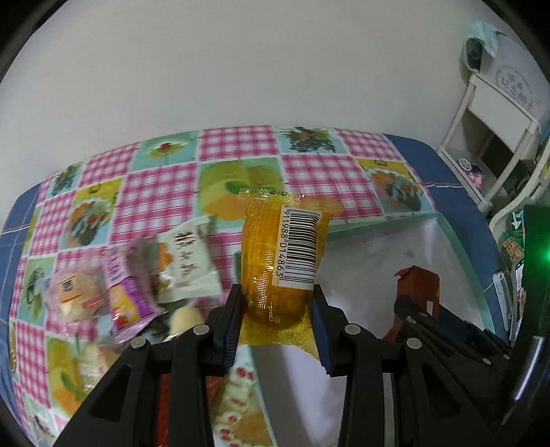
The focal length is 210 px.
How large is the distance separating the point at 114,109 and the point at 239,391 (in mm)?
456

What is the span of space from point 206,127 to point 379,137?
0.35m

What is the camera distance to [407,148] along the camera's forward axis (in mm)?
379

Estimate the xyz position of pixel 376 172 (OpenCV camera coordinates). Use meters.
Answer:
(0.170, -0.106, 0.308)

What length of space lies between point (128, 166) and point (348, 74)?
16.50 inches

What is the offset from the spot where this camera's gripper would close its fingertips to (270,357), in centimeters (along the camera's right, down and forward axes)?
(-0.3, 7.3, 3.6)

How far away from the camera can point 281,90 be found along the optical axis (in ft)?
0.99

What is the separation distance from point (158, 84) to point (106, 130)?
0.14 metres

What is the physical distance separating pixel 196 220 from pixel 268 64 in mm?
275

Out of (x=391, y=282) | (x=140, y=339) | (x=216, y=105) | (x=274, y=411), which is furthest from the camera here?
(x=216, y=105)

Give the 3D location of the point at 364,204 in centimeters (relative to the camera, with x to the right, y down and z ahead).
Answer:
(12.5, -4.5, 27.1)

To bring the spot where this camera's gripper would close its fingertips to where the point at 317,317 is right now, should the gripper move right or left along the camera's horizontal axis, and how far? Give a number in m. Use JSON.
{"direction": "right", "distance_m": 0.020}

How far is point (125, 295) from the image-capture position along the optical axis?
154 mm

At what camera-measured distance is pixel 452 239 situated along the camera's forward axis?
0.23m

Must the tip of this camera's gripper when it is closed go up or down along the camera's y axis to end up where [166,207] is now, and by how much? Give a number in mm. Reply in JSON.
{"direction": "up", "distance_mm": 72}

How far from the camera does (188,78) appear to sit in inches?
9.91

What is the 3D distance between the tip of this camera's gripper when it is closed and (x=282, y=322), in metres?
0.03

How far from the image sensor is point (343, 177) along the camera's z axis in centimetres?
29.1

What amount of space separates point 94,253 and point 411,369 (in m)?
0.33

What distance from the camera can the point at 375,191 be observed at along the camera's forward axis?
0.28 m

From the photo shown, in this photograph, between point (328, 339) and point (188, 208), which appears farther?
point (188, 208)

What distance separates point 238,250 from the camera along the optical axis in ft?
0.74

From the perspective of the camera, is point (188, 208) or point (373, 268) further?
point (188, 208)

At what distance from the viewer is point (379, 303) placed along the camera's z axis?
19.8 cm

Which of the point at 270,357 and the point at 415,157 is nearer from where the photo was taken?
the point at 270,357

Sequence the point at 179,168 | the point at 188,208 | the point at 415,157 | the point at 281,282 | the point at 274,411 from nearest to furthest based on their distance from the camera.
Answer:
the point at 281,282
the point at 274,411
the point at 188,208
the point at 179,168
the point at 415,157

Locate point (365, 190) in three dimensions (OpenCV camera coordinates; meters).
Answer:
(0.133, -0.067, 0.283)
